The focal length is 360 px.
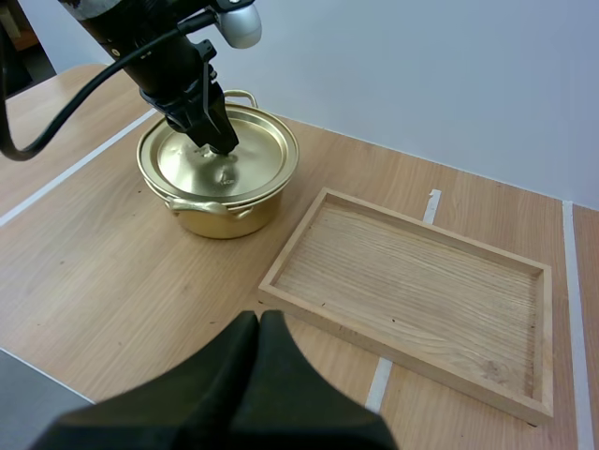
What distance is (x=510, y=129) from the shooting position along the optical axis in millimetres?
447

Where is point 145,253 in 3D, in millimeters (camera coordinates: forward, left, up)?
(390, 169, -27)

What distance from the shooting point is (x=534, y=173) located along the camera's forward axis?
47.1cm

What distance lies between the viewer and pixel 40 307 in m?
0.344

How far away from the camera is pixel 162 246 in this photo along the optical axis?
39.8 cm

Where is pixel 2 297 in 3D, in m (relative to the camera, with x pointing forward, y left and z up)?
(0.348, 0.290, -0.067)

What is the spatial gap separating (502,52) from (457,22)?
0.195ft

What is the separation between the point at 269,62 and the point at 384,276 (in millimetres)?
352

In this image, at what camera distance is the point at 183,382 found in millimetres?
67

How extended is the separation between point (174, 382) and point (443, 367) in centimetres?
28.7

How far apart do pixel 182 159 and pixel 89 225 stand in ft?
0.453

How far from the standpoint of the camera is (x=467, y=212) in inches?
17.97

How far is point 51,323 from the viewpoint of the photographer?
333 mm

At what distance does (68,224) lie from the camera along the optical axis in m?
0.412

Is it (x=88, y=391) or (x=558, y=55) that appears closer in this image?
(x=88, y=391)

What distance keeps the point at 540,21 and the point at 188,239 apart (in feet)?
1.415

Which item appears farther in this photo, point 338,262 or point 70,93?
point 70,93

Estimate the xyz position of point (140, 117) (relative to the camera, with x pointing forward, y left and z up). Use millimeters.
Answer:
(559, 250, 172)

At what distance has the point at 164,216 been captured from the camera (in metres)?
0.428

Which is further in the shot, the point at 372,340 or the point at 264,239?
the point at 264,239

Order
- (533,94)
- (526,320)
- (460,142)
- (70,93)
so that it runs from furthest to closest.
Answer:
(70,93)
(460,142)
(533,94)
(526,320)

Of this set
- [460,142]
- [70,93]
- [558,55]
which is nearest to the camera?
[558,55]

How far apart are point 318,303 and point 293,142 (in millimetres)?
183
